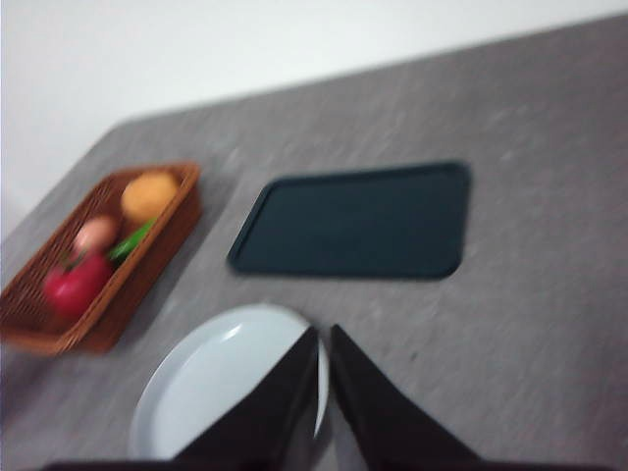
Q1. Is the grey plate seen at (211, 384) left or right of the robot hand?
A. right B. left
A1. B. left

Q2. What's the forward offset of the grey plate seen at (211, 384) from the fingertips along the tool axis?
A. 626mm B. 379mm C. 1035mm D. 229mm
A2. D. 229mm

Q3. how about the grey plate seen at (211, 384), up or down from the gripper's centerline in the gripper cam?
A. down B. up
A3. A. down

